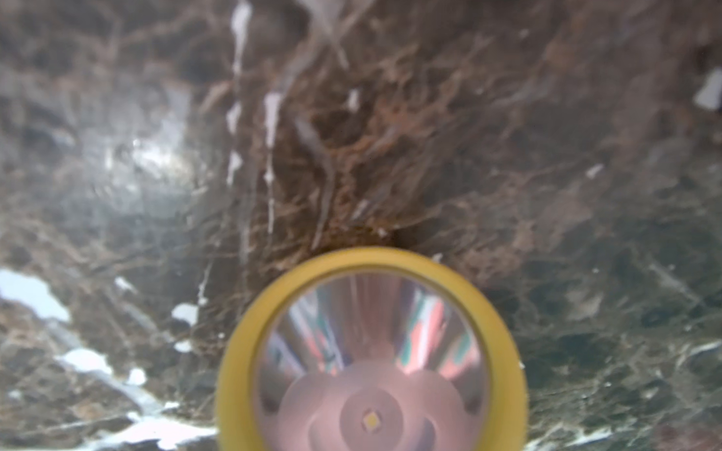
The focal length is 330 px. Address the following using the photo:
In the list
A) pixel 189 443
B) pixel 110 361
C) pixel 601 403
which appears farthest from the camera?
pixel 601 403

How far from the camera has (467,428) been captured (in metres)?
0.06

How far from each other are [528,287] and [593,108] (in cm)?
4.2

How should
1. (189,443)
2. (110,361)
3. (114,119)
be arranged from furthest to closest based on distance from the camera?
(189,443), (110,361), (114,119)

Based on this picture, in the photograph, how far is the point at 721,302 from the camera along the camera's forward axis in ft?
0.32

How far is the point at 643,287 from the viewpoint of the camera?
0.09 meters

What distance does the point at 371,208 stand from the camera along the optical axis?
0.07 meters

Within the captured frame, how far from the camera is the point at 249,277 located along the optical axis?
0.07 m

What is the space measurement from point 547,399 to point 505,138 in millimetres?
99

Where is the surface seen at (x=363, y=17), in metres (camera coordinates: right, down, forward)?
(0.001, -0.029, 0.049)

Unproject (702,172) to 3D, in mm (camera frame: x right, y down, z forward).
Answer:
(77, -11, 71)

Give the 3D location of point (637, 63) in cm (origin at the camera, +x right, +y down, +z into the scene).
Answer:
(4.9, -2.7, 5.7)

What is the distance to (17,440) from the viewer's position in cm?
9.1

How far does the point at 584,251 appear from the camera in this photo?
79mm

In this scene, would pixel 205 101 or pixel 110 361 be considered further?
pixel 110 361

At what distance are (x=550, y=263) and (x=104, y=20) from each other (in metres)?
0.10

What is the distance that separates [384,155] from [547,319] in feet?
0.23

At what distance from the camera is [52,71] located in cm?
4.8

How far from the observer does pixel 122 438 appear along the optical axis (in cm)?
9.7

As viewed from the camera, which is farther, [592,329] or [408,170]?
[592,329]

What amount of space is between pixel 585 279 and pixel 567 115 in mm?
45

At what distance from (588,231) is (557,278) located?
0.55 inches
